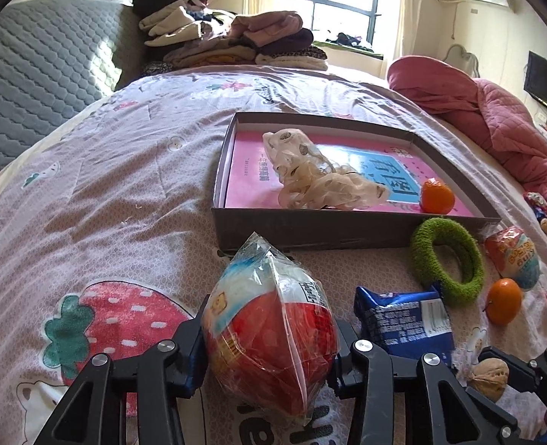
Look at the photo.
Which sits further from the lens, the spot at (97, 199) or the spot at (323, 130)? -> the spot at (323, 130)
What is the depth value of the spot at (147, 194)? -> 200 millimetres
4000 millimetres: is the spot at (339, 64) farther than that from the camera? Write 1 for yes and 0 for no. -> 0
Is the camera closer to the spot at (206, 99) than to the spot at (179, 336)? Write 1 for yes and 0 for no. -> 0
For this image, determine the depth of the spot at (141, 213). -> 183 millimetres
Give me the direct distance from the spot at (141, 213) to the spot at (206, 99). -> 359 millimetres
Can you estimate how far the spot at (97, 199) is from the spot at (323, 130)? -> 311 millimetres
How far would I have to move to get from the spot at (147, 194) to the spot at (339, 64) in a straight line? -> 2966 millimetres
